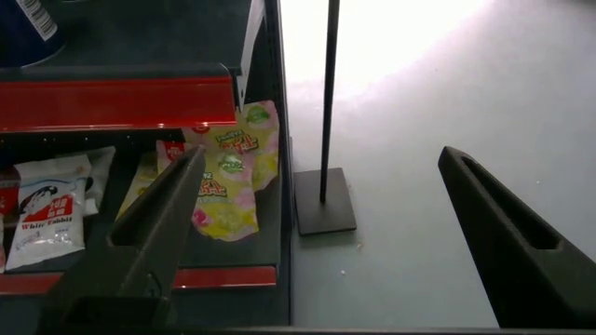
Question: In this image, which is closer: point (443,51) or point (88,100)?
(a) point (88,100) (b) point (443,51)
Answer: a

Question: Estimate how far from the lens point (100,206) is.
(a) 14.0 in (b) 25.7 in
Answer: b

Question: I want to know how far point (100,206) is from point (55,193).
(a) 3.3 in (b) 2.1 in
Answer: a

Question: How much distance separates the camera from point (497,165)?
(a) 22.2 in (b) 14.1 in (c) 55.3 in (d) 35.0 in
Answer: c

Question: What distance separates point (483,21) from point (72,233)?
(a) 50.9 in (b) 98.1 in
Answer: b

